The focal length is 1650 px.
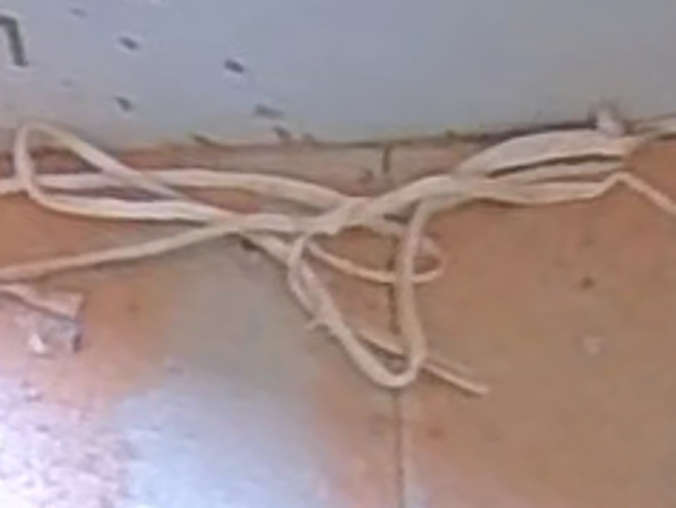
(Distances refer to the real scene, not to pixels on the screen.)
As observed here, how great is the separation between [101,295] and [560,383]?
15.6 centimetres

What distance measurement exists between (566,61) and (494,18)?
36 mm

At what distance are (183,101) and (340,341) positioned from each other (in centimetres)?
9.9

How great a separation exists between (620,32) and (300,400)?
0.531ft

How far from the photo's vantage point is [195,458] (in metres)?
0.526

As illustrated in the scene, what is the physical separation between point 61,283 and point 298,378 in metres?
0.087

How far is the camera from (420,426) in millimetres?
537

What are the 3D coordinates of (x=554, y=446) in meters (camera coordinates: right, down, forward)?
(0.071, 0.063, 0.534)

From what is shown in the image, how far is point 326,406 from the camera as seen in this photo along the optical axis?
0.539 metres

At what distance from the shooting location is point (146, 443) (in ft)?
1.728

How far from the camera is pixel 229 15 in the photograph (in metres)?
0.529

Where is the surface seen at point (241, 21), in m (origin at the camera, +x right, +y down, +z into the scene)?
(-0.031, -0.074, 0.533)

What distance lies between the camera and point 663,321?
0.562m

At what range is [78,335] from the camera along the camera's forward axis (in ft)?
1.793

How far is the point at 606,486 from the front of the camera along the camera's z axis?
1.736 ft

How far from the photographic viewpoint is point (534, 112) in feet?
1.922

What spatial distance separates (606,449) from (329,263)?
0.368 ft

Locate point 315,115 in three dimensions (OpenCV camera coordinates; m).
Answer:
(-0.008, -0.048, 0.580)
